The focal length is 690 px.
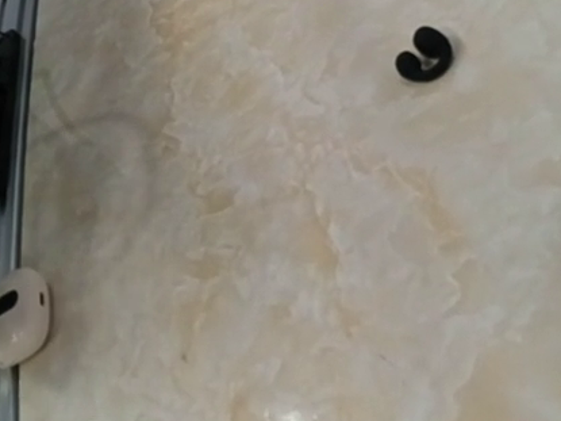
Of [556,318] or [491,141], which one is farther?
[491,141]

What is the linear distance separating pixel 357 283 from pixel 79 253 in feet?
0.58

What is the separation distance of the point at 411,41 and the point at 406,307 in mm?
141

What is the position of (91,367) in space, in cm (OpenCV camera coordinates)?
(-9.3, 7.8, 33.2)

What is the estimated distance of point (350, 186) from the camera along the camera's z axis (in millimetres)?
304

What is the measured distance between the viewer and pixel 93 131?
0.44 m

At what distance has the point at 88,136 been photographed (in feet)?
1.44

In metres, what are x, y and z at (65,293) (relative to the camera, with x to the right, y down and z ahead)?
(-0.118, 0.046, 0.371)

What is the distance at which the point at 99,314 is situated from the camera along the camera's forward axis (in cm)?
34.8

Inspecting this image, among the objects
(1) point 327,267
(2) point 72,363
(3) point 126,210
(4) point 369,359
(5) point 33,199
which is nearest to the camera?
(4) point 369,359

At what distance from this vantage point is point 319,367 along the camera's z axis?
0.874 feet

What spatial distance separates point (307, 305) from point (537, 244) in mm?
96

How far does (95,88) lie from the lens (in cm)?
46.7

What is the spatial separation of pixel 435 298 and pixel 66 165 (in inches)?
10.74

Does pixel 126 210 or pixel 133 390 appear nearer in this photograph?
pixel 133 390

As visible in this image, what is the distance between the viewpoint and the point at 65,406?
0.33 m

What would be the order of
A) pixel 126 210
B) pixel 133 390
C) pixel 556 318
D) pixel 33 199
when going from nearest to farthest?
pixel 556 318 < pixel 133 390 < pixel 126 210 < pixel 33 199

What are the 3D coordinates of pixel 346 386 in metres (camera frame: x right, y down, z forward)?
(0.025, 0.066, 0.256)

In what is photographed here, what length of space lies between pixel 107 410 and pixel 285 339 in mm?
97

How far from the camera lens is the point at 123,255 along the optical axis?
361mm

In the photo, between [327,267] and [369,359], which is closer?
[369,359]

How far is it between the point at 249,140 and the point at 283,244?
0.236ft

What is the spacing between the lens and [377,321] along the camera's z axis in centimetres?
26.4
